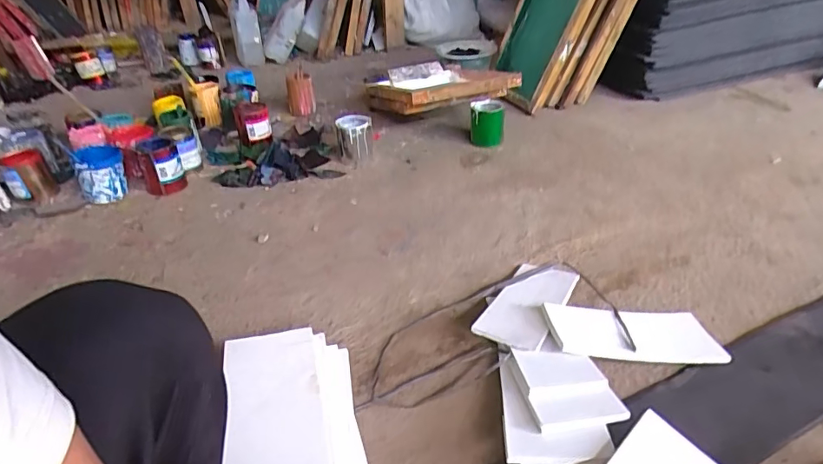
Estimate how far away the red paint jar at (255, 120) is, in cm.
162.2
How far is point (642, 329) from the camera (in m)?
0.867
